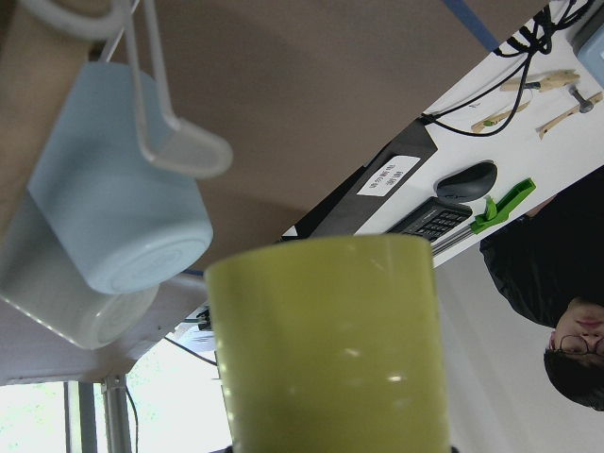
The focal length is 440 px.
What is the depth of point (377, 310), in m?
0.114
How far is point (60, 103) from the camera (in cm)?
9.3
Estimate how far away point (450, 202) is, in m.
0.791
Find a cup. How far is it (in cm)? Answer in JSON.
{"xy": [326, 325], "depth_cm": 11.0}
